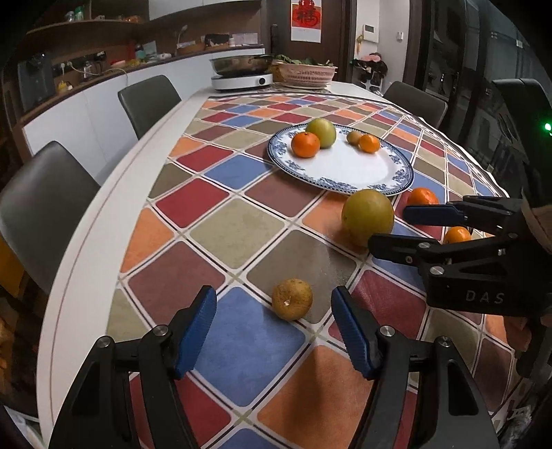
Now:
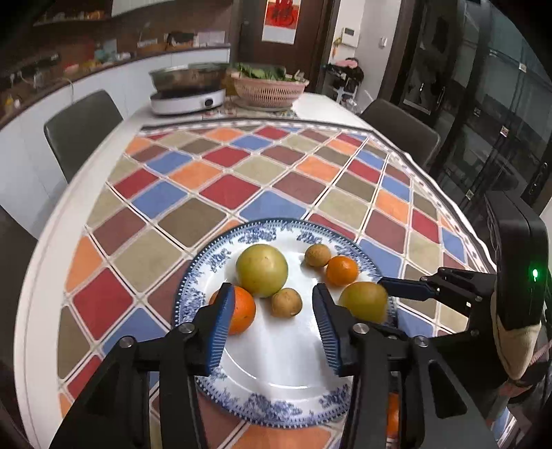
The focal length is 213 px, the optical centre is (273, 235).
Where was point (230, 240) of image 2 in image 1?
[298, 128]
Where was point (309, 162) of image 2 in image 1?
[343, 111]
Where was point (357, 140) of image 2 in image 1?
[379, 106]
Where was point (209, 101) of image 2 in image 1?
[262, 80]
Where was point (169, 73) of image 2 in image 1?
[228, 58]
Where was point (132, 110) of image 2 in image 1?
hidden
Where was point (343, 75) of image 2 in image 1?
[369, 69]
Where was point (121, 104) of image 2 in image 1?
hidden
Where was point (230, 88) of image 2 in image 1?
[275, 75]
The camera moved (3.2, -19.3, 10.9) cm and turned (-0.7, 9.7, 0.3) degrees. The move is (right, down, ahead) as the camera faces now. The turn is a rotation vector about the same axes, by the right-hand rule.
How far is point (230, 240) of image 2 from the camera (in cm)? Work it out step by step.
In image 1: (298, 128)
Lens distortion: too large to triangulate
Depth by eye ~ 22.4 cm
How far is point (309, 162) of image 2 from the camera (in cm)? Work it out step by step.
In image 1: (343, 111)
Lens distortion: too large to triangulate
Depth by eye ~ 38.0 cm
